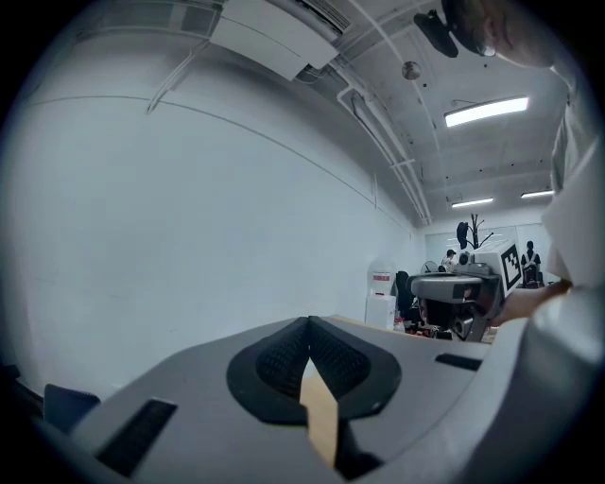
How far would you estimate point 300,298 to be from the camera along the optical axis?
100.4cm

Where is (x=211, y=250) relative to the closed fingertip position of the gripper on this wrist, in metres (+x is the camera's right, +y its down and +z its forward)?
(-0.497, -0.020, 0.560)

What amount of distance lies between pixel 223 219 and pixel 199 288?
1.273 feet

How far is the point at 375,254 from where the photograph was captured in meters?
1.82

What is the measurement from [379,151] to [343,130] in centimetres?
133.0

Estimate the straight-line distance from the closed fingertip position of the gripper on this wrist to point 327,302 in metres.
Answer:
1.18

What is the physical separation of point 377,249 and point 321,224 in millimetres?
1138

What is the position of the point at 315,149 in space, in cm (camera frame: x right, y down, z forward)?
(10.2, -90.4, 122.6)

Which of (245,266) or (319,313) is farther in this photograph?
(319,313)

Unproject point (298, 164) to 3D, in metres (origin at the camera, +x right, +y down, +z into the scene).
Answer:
(-0.052, -0.655, 1.081)

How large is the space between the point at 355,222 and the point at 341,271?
59.8 centimetres

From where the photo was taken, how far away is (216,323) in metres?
0.65

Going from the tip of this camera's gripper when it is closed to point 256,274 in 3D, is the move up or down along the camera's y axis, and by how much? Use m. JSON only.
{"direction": "down", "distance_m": 0.133}

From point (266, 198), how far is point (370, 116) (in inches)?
57.94

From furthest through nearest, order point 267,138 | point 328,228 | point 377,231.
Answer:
point 377,231 > point 328,228 > point 267,138

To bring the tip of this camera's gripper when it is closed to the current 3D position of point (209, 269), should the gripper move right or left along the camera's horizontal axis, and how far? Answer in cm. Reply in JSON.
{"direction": "left", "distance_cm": 50.3}

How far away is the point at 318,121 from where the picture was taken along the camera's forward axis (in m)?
1.31

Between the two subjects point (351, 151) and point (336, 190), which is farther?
point (351, 151)

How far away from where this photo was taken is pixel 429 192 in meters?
3.28

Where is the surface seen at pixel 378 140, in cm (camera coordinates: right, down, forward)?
(90.0, -126.0, 139.8)

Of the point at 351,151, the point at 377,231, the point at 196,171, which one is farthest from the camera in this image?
the point at 377,231

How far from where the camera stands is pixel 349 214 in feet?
4.85

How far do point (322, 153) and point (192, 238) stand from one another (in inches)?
52.95

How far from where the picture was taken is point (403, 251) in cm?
272.1

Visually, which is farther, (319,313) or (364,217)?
(364,217)

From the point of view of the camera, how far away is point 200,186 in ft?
2.10

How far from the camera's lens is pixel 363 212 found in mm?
1688
